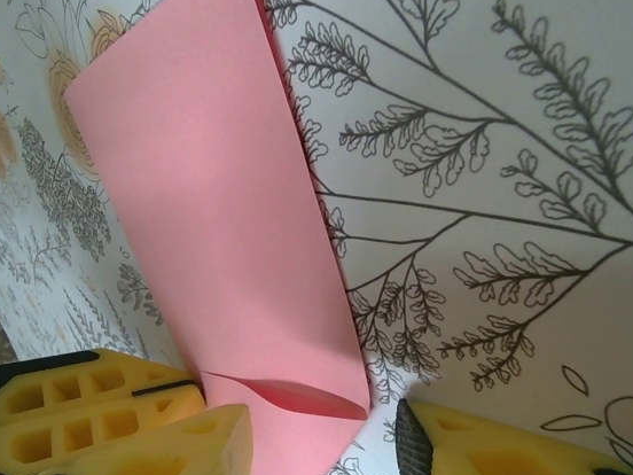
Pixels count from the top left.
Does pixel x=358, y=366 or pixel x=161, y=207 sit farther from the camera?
It's pixel x=161, y=207.
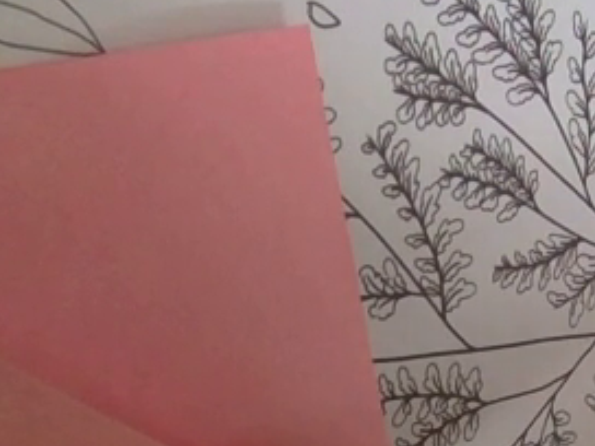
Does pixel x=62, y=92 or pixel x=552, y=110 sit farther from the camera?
It's pixel x=552, y=110.
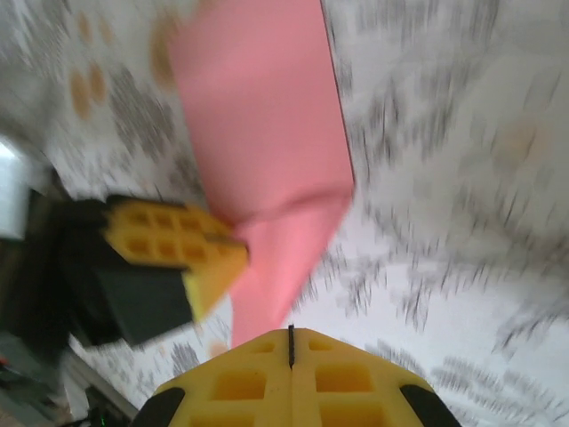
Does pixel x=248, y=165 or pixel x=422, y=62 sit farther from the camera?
It's pixel x=248, y=165.
